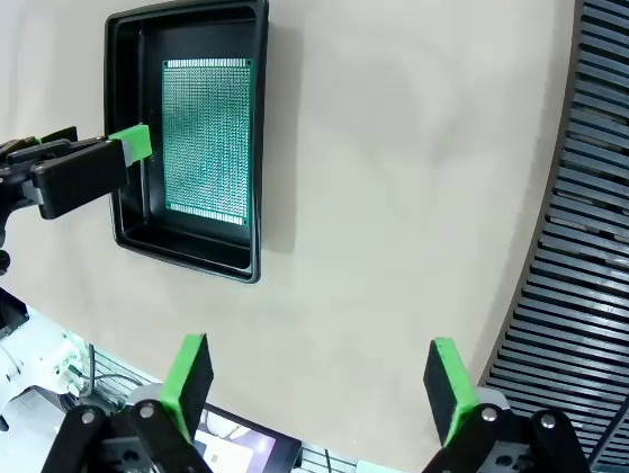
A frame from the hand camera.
Tell me how far into the scene pixel (x=425, y=179) sits, measured from the camera. A rough figure will do. Say it as you would aloud. twenty-four centimetres
How long would a straight line from pixel (x=153, y=201) to pixel (x=358, y=375) be? A rough figure will do. Say it as you would aloud. twenty-two centimetres
Of pixel (x=598, y=230) and pixel (x=153, y=201), which one is farther from the camera? pixel (x=153, y=201)
